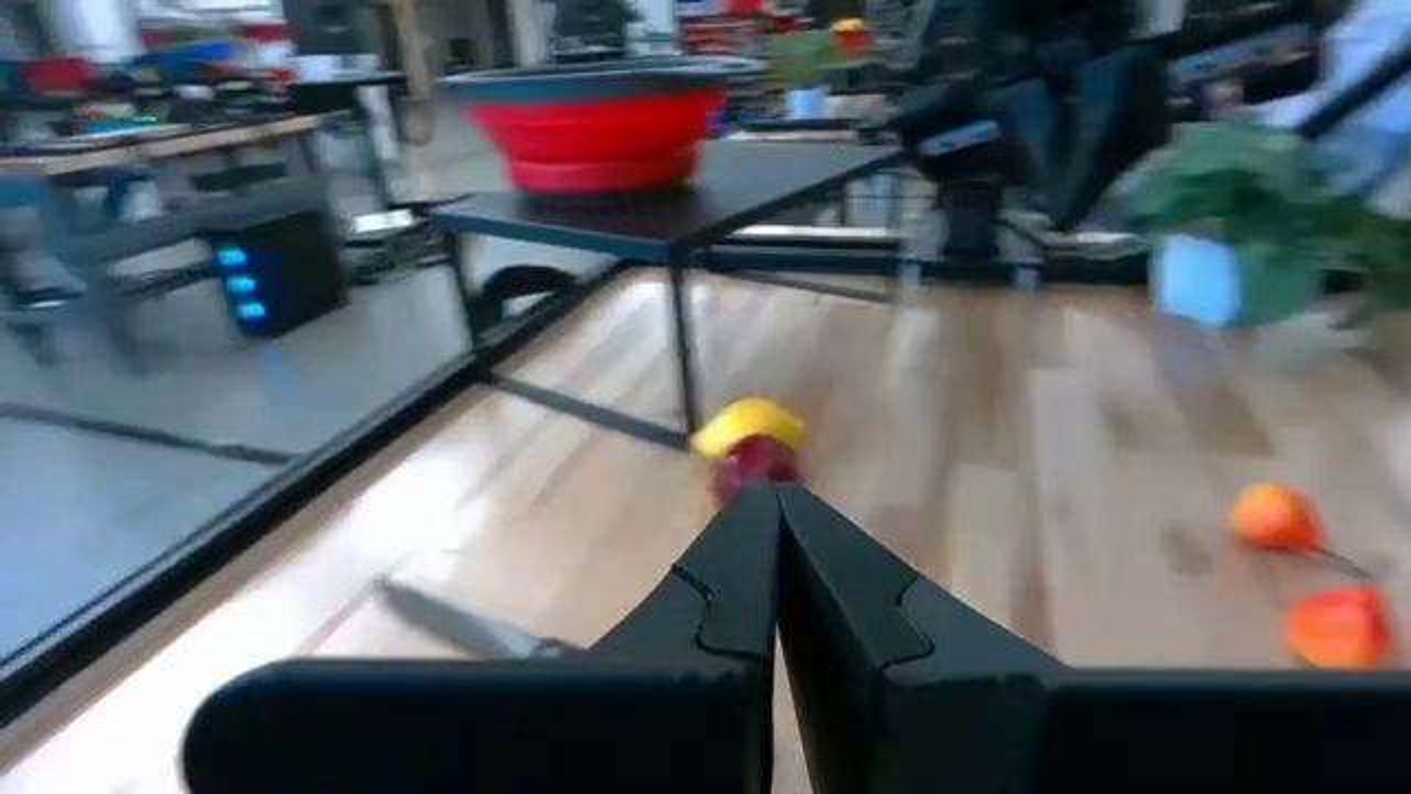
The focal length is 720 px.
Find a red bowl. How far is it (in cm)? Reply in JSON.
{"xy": [596, 124], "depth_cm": 43.4}
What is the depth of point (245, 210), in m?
3.200
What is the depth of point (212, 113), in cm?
314.1
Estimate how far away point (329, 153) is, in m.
4.057
